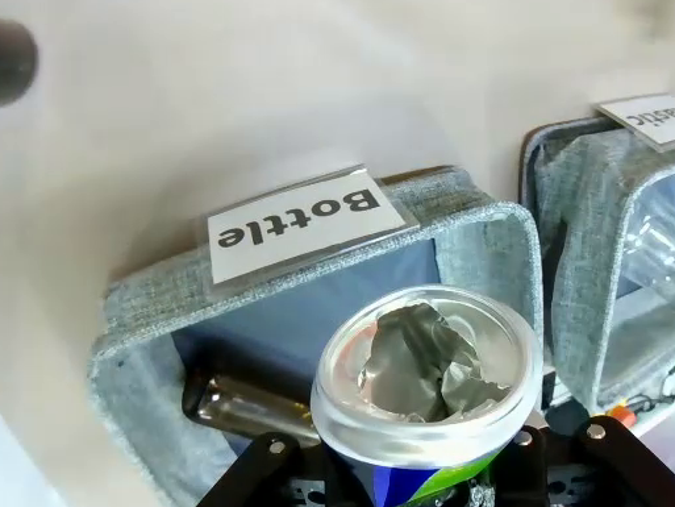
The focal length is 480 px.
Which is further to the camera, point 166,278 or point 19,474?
point 19,474

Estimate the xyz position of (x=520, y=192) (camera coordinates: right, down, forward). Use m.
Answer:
(0.140, -0.047, 0.348)

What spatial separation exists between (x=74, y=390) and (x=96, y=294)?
0.086m

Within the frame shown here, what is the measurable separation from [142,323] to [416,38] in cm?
23.5

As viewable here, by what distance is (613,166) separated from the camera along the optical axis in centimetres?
27.2

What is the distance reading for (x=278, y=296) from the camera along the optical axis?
0.315 metres

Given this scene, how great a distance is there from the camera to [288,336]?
13.00 inches

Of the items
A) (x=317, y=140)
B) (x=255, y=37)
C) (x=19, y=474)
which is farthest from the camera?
(x=19, y=474)

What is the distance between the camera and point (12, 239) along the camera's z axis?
0.855ft

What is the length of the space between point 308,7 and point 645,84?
29.9 cm

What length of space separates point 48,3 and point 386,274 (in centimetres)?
28.5

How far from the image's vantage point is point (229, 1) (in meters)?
0.246

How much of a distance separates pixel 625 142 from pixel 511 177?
0.303 ft

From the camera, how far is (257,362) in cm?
33.3

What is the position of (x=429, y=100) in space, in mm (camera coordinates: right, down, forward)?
(60, -101, 301)

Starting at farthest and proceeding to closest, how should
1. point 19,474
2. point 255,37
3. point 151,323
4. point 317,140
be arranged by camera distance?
1. point 19,474
2. point 317,140
3. point 255,37
4. point 151,323

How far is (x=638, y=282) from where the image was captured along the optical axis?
0.399 metres

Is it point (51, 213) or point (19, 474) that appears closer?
point (51, 213)

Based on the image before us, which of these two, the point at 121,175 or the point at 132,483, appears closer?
the point at 121,175

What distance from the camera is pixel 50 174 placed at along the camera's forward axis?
0.255m

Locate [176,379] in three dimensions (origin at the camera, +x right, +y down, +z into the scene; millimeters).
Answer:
(-114, 89, 318)

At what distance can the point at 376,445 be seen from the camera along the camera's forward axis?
9.1 centimetres

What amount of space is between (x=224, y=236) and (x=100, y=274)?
93mm
